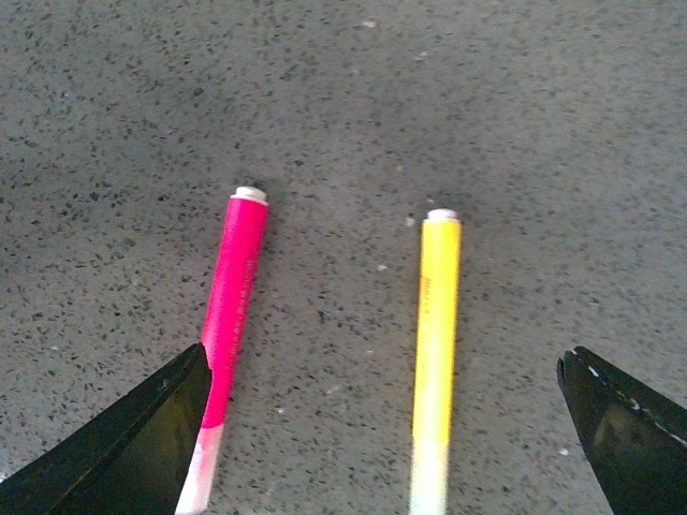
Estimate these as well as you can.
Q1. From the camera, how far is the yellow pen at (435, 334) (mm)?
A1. 177 mm

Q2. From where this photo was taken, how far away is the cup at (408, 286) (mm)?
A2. I don't see the cup anywhere in the frame.

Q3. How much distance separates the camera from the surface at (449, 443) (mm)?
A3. 185 mm

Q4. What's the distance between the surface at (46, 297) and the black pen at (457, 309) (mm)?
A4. I'd need a view that shows the black pen, and this one doesn't.

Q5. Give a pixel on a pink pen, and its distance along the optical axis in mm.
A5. (231, 311), 170 mm

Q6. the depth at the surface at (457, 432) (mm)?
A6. 186 mm

